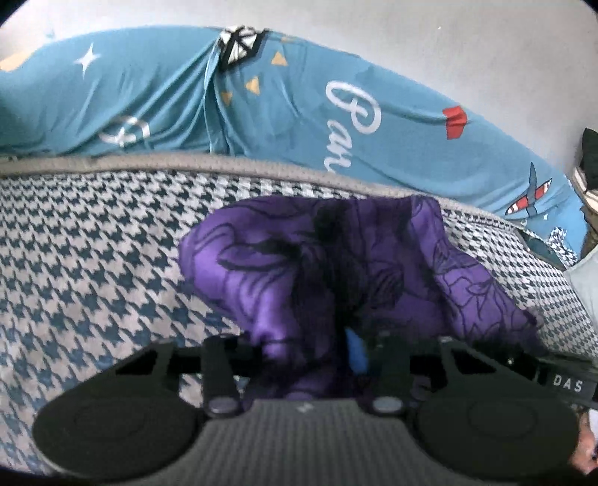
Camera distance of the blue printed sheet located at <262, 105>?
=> 29.0 centimeters.
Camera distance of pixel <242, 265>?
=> 11.9 centimeters.
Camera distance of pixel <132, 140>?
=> 25.6 centimeters.
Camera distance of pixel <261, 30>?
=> 24.4 centimeters.
